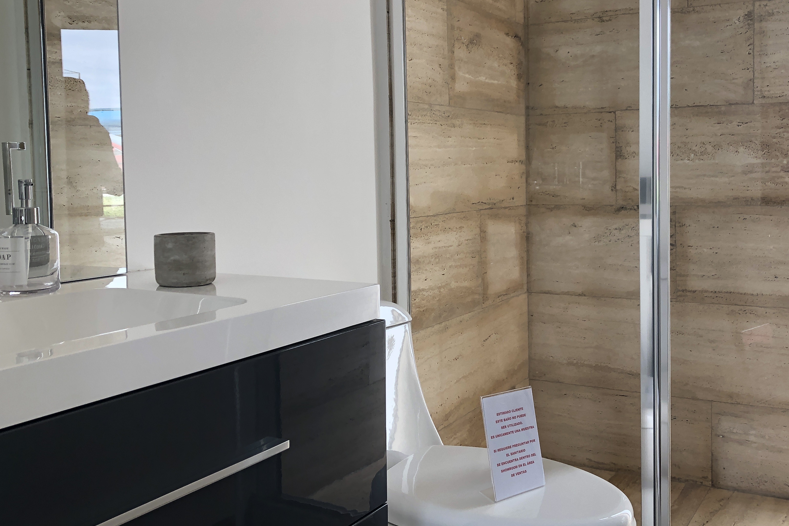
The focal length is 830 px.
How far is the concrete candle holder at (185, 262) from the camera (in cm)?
126.8
